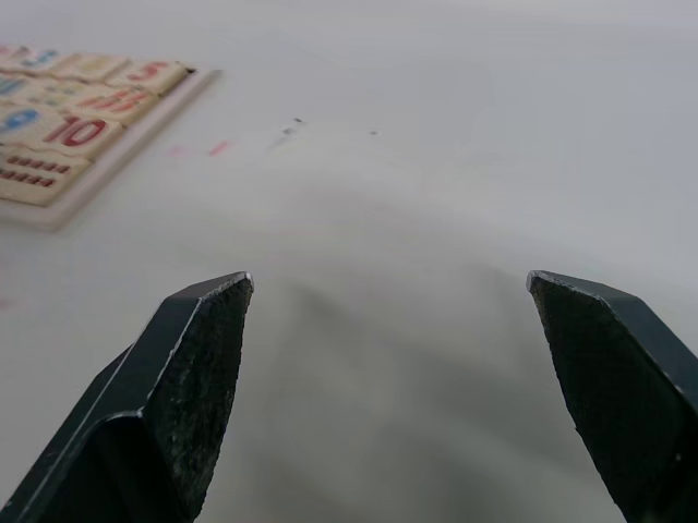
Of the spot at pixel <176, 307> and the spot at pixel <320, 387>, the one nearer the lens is the spot at pixel <176, 307>.
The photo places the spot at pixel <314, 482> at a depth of 9.1 cm.
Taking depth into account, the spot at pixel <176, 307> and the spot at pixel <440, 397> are 6.5 cm apart.
